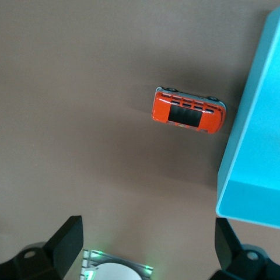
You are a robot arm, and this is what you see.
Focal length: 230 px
Distance from the fingertips to the bus seen at (x=189, y=110): 21.2cm.
